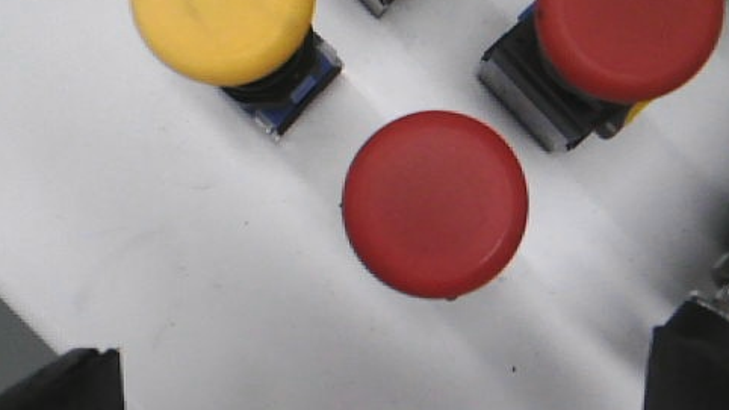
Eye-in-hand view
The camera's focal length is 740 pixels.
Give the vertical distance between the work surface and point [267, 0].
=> Its height is 7.4 cm.
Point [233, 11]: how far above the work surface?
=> It's 7.4 cm up.
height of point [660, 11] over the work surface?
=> Its height is 7.5 cm.
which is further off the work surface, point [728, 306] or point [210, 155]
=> It's point [728, 306].
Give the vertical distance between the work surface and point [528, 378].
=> It's 0.0 cm up.
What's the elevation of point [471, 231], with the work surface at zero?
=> It's 7.6 cm up.
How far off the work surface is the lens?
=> It's 22.4 cm up.
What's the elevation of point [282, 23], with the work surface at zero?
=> It's 7.4 cm up.
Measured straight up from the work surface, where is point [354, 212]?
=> It's 7.4 cm up.
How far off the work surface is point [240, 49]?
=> It's 7.4 cm up.
